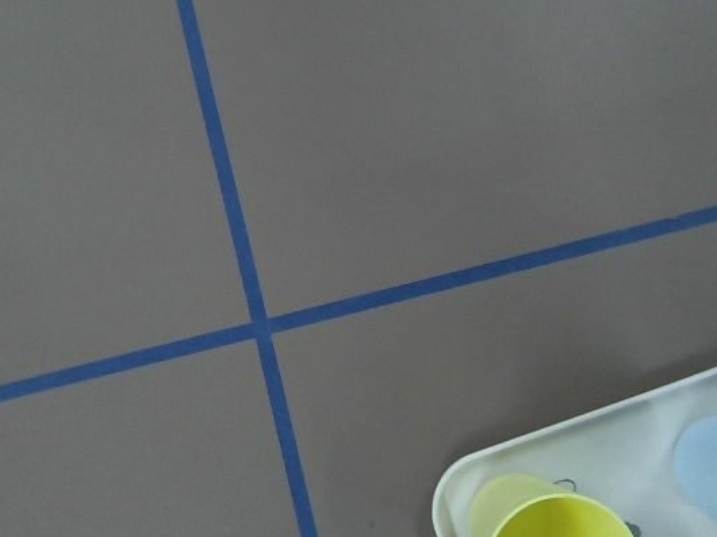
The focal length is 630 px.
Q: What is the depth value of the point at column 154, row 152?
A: around 391 millimetres
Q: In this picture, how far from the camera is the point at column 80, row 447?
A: around 374 millimetres
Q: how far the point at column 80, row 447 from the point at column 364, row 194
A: around 231 millimetres
